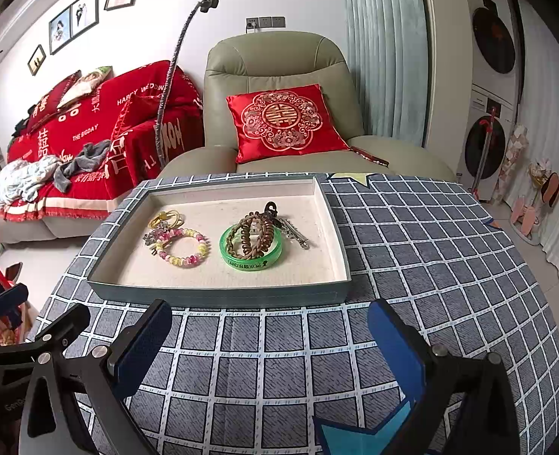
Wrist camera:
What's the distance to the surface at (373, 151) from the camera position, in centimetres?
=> Roughly 77.9 cm from the viewpoint.
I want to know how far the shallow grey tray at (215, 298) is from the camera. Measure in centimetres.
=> Maybe 20.3 cm.
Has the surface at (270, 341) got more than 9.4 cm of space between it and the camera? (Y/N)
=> Y
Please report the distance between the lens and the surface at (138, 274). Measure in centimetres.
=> Close to 24.9 cm.
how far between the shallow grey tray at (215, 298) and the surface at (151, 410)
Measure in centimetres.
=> That's roughly 12.4 cm.
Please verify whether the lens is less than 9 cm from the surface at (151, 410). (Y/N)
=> N
